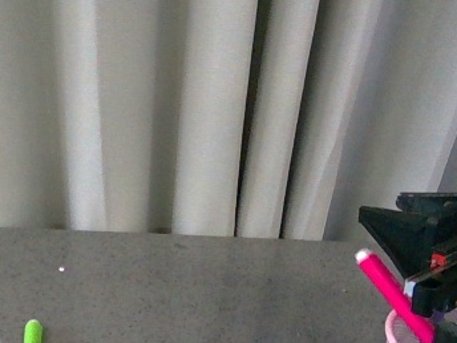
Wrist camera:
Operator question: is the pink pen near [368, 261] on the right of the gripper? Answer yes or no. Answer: yes
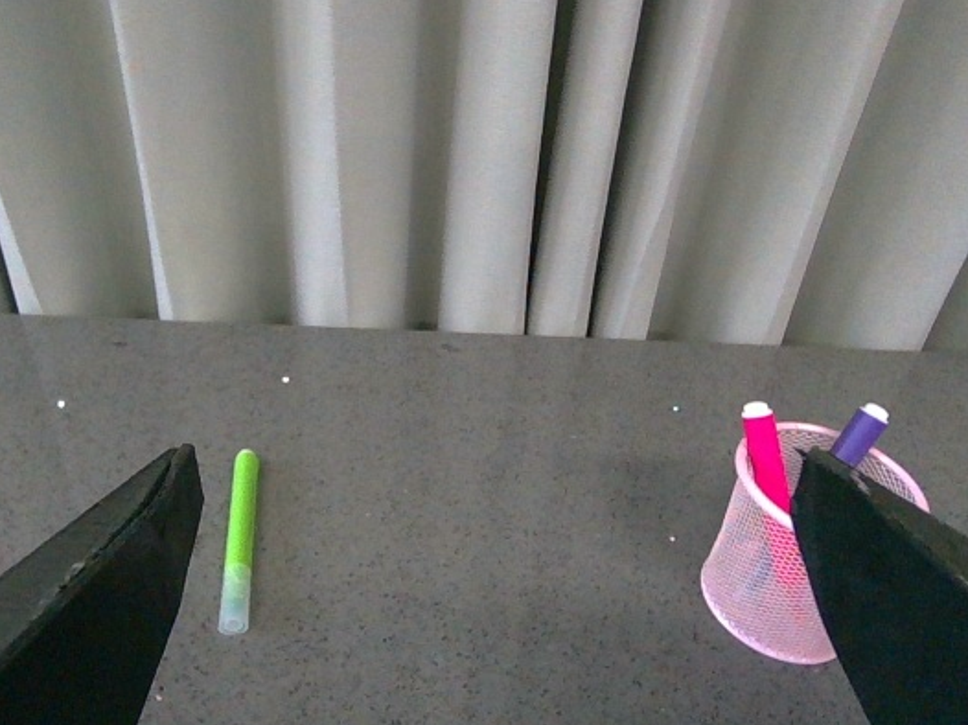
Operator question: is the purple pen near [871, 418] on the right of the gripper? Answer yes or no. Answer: yes
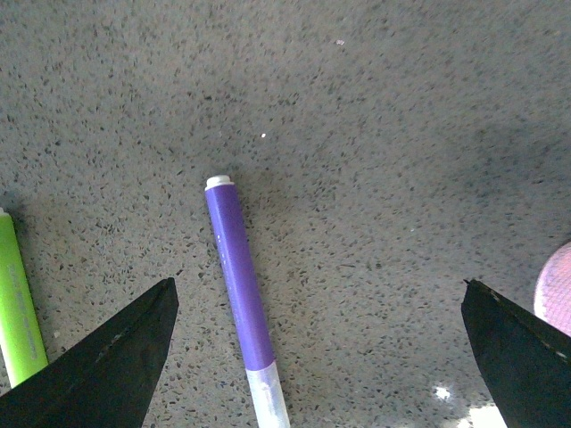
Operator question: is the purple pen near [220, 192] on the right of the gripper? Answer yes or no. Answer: no
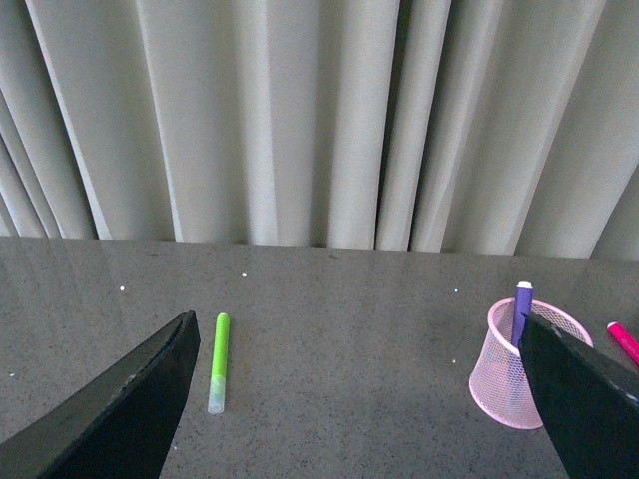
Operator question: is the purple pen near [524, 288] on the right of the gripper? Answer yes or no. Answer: yes
